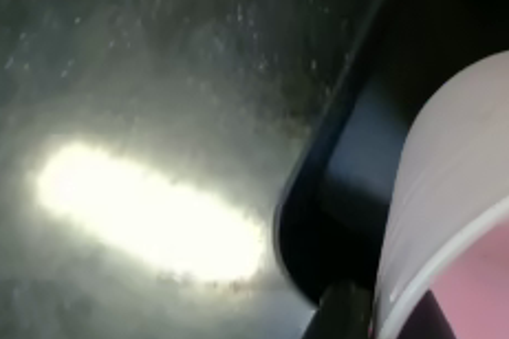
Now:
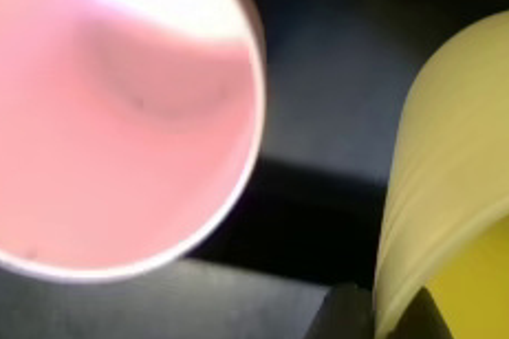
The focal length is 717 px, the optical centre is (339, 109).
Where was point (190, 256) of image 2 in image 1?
out of view
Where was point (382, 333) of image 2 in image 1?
on the gripper
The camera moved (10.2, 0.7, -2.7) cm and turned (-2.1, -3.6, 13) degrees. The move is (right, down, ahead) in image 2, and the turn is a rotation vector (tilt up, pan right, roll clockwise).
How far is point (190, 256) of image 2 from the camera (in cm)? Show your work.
Same point in image 1: out of view, so can't triangulate
Depth by eye ≈ 23.5 cm
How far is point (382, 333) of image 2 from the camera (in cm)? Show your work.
Same point in image 1: it moves with the camera, so can't triangulate
Depth by eye ≈ 8.0 cm
